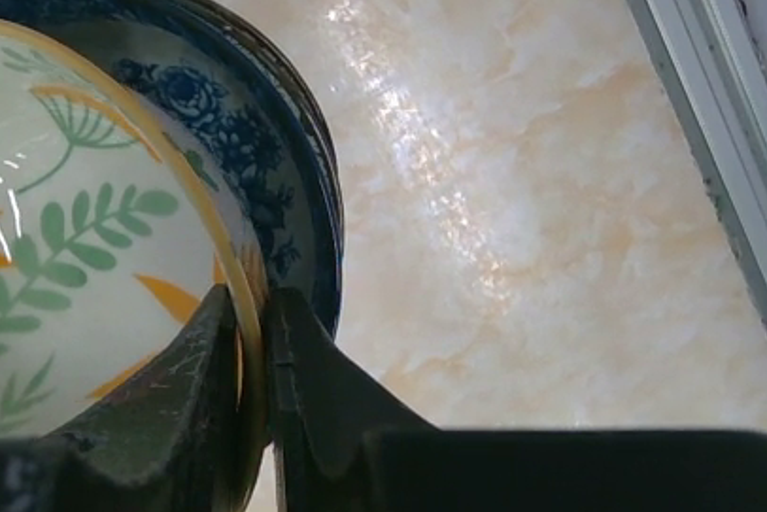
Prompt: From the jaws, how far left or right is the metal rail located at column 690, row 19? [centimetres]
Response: Close to 16.0 cm to the right.

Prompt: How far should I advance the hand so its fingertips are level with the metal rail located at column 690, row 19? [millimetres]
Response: 148 mm or so.

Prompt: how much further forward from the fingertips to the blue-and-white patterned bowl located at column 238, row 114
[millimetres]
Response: That'd be 30 mm.

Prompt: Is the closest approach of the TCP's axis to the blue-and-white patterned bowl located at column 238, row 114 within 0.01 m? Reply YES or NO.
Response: NO

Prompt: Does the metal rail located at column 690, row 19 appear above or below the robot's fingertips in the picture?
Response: The metal rail located at column 690, row 19 appears above the robot's fingertips in the picture.

